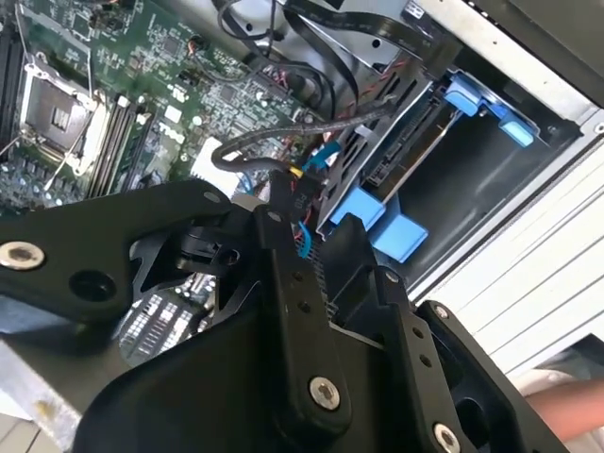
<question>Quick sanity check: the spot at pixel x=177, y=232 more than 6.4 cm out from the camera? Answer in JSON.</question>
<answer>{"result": true}</answer>
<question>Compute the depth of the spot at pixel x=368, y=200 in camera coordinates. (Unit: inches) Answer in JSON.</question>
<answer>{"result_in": 8.3}</answer>
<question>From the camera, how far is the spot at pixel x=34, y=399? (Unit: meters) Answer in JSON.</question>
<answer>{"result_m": 0.062}</answer>
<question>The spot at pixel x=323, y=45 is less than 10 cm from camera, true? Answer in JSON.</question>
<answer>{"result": false}</answer>
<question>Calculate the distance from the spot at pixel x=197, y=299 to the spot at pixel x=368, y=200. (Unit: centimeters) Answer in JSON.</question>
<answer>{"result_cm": 30.7}</answer>
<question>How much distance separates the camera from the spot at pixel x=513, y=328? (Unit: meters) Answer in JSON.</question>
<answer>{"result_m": 0.430}</answer>
